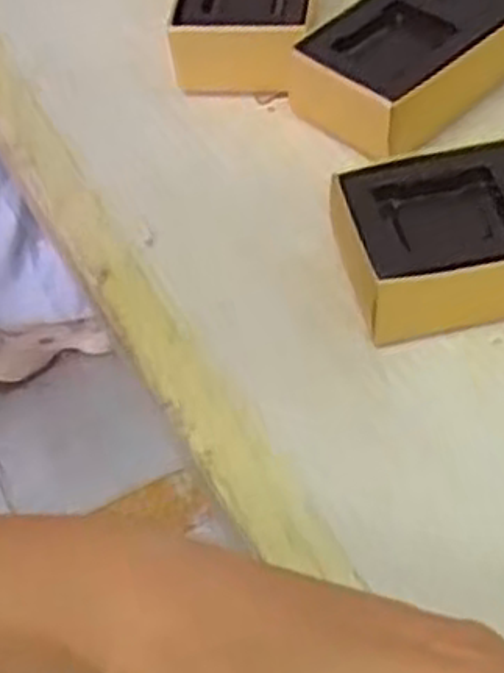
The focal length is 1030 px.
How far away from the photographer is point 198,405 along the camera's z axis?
33.4cm

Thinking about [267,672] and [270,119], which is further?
[270,119]

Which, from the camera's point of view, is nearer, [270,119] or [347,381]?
[347,381]

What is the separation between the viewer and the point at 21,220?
1.046 m

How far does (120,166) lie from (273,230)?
0.076 meters

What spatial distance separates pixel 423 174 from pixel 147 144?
12.7 cm

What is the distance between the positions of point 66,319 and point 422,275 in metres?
0.860

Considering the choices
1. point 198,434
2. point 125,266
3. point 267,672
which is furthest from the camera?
point 125,266

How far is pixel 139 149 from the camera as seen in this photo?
42.8cm

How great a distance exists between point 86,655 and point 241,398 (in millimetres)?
129

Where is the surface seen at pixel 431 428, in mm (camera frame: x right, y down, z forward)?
(57, 29, 325)

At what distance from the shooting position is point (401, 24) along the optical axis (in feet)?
1.382

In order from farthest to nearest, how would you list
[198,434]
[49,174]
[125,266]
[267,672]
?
[49,174]
[125,266]
[198,434]
[267,672]

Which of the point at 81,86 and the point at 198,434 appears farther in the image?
the point at 81,86

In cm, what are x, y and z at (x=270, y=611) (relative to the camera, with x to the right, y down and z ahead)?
(0.4, 5.8, 21.7)

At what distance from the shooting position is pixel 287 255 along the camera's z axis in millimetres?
381

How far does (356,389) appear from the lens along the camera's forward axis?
13.26 inches

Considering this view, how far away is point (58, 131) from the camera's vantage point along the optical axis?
43.3 cm

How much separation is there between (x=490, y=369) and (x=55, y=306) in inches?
32.85

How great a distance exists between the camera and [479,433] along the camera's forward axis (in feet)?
1.058

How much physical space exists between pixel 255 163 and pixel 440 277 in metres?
0.121

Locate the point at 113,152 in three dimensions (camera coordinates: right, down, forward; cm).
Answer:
(-5.6, -7.4, 42.8)

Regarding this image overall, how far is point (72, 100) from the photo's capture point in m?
0.440
